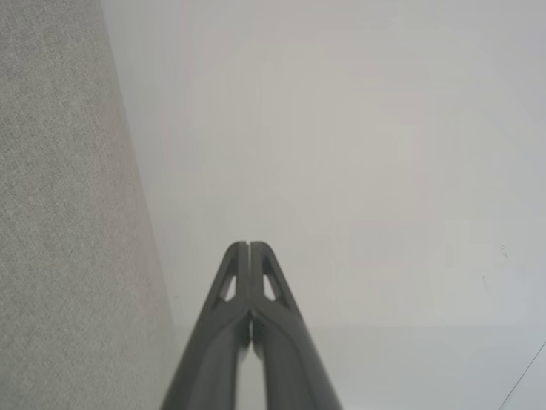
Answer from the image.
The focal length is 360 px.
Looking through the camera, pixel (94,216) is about 0.28m away.
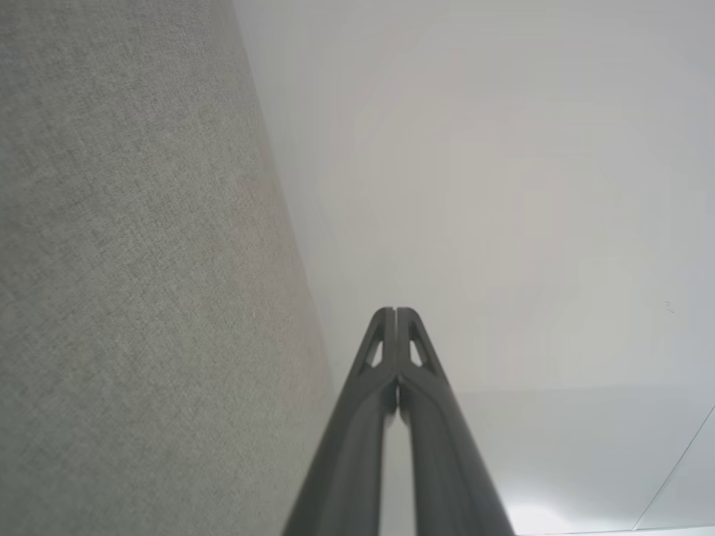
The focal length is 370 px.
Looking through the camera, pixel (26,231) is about 0.14m away.
